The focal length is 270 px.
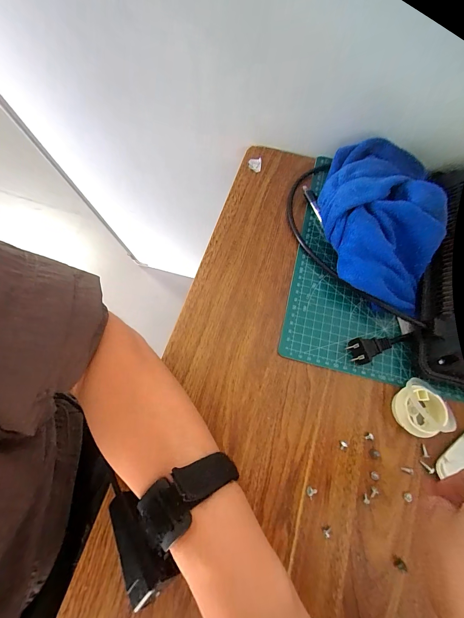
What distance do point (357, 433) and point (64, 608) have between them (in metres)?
0.29

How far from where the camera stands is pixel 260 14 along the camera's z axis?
0.15m

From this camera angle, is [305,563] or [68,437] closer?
[305,563]

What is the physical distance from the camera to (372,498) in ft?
0.84

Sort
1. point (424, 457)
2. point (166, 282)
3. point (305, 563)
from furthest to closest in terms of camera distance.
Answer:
point (166, 282)
point (424, 457)
point (305, 563)

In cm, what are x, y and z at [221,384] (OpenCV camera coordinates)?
(-1.1, 8.0, 28.6)

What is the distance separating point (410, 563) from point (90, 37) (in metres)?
0.60

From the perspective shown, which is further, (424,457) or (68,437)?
(68,437)

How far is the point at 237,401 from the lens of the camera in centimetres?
28.1

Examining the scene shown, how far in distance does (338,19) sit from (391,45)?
0.369ft

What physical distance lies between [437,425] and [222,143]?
1.448ft

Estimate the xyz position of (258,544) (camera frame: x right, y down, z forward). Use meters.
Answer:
(0.017, 0.151, 0.172)

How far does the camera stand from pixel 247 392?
0.28 m

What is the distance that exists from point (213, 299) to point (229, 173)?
0.30 meters

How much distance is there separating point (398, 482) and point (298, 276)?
0.765 feet

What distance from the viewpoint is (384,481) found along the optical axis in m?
0.26

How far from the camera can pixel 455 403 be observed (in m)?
0.28

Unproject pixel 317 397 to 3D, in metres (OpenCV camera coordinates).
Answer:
(0.090, 0.094, 0.284)

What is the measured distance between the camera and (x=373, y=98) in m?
0.35

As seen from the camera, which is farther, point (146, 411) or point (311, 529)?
point (311, 529)

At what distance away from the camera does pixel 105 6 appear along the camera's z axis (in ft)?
0.69

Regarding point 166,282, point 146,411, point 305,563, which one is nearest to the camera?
point 146,411

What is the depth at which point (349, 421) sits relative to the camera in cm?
27.7
